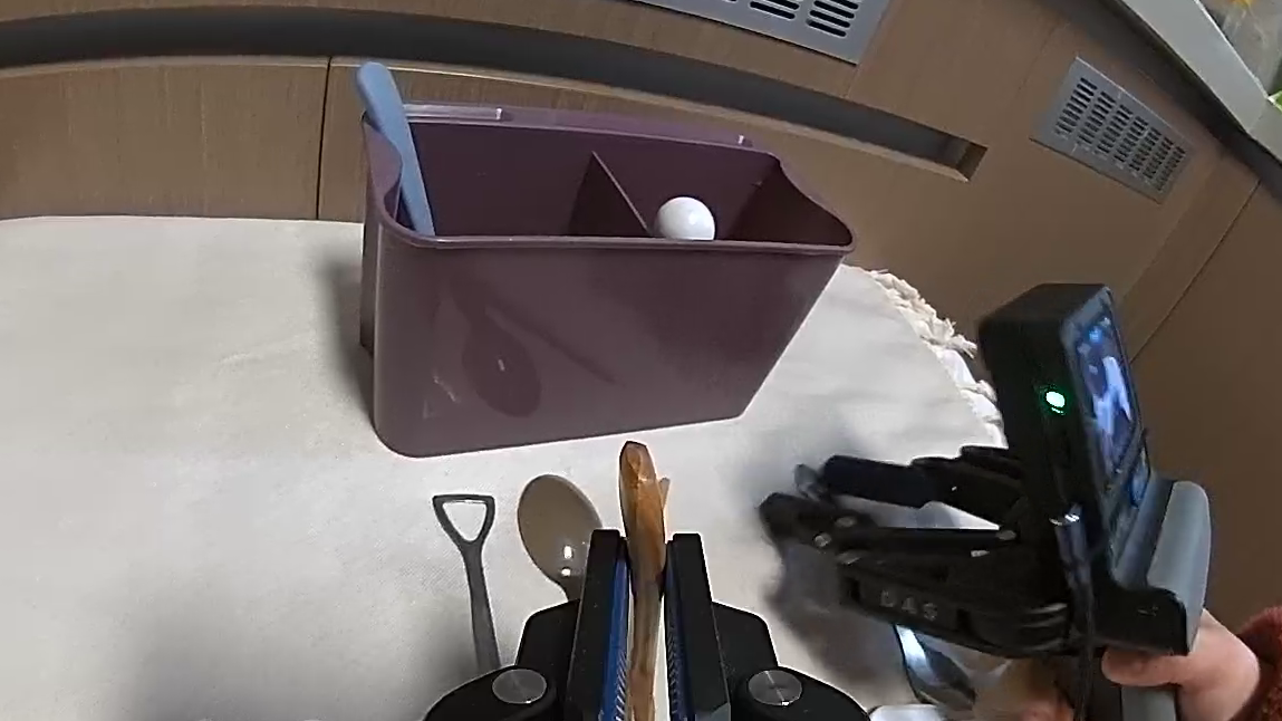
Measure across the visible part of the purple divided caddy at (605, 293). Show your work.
Actual size: about 13.6 cm
Edges: (602, 433), (611, 115)
Size in pixels = sqrt((611 - 602)^2 + (433 - 115)^2) = 318 px
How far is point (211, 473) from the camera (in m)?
0.218
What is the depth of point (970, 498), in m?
0.263
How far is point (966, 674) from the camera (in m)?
0.255
